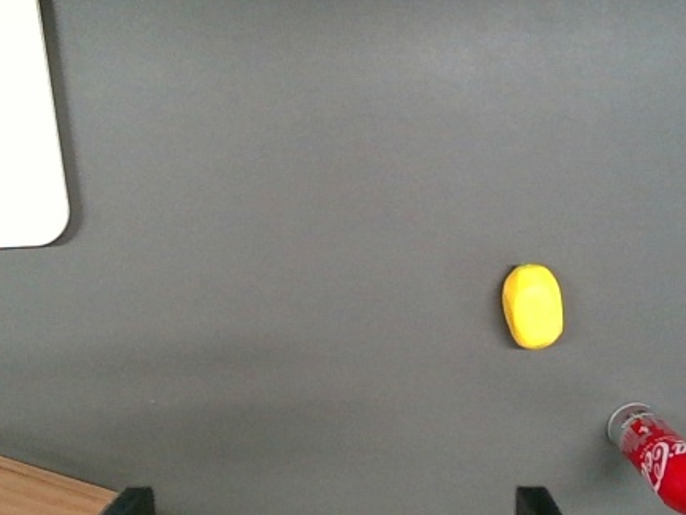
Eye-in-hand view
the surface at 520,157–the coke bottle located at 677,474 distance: 12 inches.
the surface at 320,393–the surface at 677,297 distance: 14 inches.
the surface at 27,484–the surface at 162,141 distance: 14 inches.
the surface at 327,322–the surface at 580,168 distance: 11 inches.
